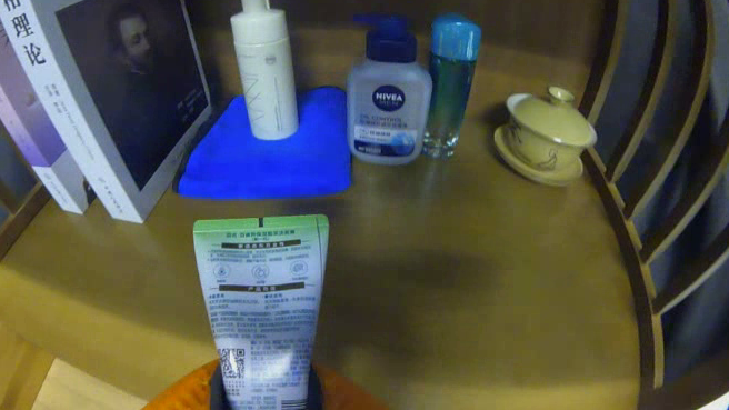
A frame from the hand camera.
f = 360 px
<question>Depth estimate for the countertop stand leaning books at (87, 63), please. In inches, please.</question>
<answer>6 in</answer>
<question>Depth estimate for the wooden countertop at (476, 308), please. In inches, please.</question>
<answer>8 in</answer>
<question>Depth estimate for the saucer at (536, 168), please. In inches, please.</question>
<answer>11 in</answer>
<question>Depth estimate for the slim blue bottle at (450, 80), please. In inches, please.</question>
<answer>10 in</answer>
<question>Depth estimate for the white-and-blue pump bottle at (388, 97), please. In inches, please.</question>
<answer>10 in</answer>
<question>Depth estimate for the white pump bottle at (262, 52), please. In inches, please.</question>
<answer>10 in</answer>
